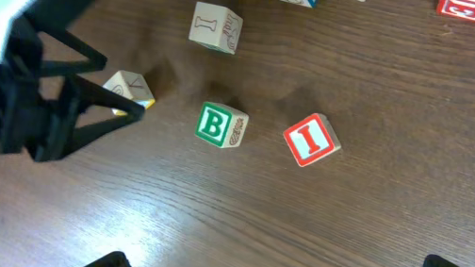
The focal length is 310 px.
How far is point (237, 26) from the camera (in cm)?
26.0
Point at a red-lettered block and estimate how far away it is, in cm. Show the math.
Pixel: (312, 141)
Edges: (302, 121), (321, 157)
Span in pixels = √((321 − 302)² + (157 − 121)²) = 41 px
Real span ≈ 2.9 cm
Distance = focal length × real span ÷ span in pixels = 310 × 2.9 ÷ 41 = 21.9 cm
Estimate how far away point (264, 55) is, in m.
0.26
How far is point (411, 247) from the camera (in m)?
0.23
